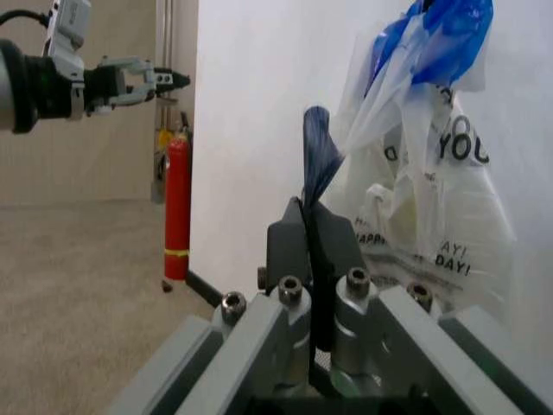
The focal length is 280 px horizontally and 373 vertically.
Input: More than 0.9m between the camera and pixel (57, 385)? Answer yes or no.
Output: No.
Input: From where this photo was taken, how far away is pixel (252, 77)? I need it in metres.
Output: About 0.812m.
Input: How much distance separates the camera from pixel (138, 164)? I need it in metres.
Output: About 2.186m.
Input: In terms of depth, which comes first from the camera: pixel (130, 25) or pixel (201, 189)?
Output: Pixel (201, 189).
